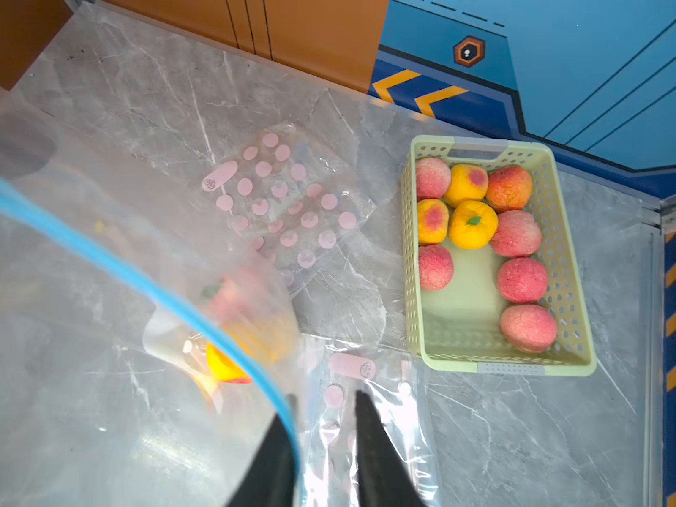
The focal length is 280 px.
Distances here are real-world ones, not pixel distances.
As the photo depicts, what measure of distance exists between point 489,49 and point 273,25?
0.357 metres

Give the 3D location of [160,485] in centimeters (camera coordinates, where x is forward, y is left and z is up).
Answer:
(34.9, 22.1, -26.8)

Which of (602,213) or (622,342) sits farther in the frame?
(602,213)

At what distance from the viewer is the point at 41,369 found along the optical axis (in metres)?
0.367

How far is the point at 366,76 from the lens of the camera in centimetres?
52.1

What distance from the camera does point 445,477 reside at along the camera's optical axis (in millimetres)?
381

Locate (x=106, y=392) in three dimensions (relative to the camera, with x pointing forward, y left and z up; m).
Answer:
(0.368, 0.309, -0.172)

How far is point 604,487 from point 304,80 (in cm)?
73.1

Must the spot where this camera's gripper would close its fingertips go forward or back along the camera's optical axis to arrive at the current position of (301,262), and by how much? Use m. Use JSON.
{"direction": "forward", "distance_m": 0.321}

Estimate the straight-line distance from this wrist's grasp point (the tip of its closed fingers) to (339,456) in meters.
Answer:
0.341

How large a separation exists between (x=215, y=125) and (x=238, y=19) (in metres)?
0.192

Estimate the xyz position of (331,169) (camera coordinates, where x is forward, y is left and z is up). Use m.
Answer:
(0.470, 0.011, 0.131)

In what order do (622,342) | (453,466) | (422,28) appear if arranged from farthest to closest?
(622,342), (422,28), (453,466)

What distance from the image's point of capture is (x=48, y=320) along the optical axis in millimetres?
383

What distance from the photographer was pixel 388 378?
0.404m

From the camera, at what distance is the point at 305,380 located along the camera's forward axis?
15.50 inches

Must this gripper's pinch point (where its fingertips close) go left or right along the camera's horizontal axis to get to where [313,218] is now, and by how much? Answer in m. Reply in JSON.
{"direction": "left", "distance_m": 0.035}

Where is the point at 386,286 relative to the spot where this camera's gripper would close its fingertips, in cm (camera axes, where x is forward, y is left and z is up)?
(34.2, -7.6, 0.3)

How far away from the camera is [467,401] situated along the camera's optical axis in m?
0.407

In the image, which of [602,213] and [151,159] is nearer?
[151,159]

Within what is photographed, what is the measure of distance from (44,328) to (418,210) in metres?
0.549

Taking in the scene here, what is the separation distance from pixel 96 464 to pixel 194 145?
17.33 inches

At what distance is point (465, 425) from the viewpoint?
0.399 metres

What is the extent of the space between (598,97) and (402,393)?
0.494 m

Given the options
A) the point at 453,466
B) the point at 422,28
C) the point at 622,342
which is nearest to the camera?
the point at 453,466

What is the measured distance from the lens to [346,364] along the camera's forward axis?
403 mm

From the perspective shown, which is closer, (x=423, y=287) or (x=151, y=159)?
(x=423, y=287)
